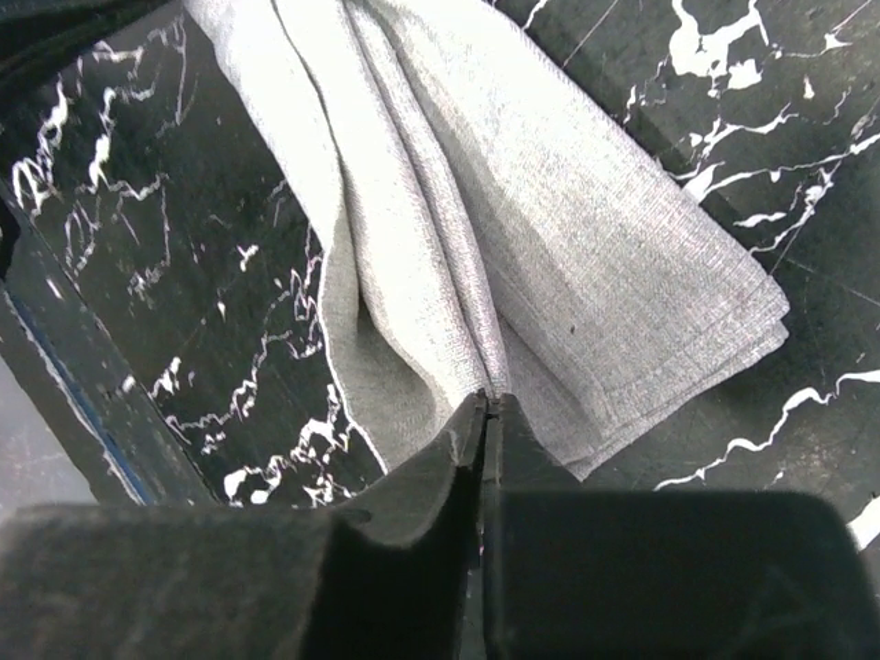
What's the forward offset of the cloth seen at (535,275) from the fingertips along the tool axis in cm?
roughly 4.8 cm
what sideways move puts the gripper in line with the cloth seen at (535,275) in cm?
right 1.4 cm
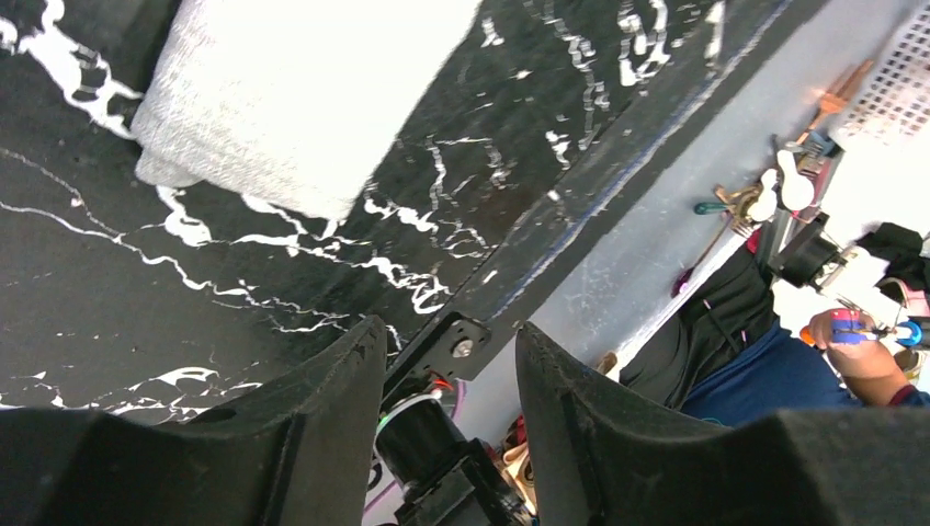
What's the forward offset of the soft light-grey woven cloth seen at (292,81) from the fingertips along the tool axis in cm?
roughly 6.5 cm
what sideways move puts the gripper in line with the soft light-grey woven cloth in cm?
left 5.2 cm
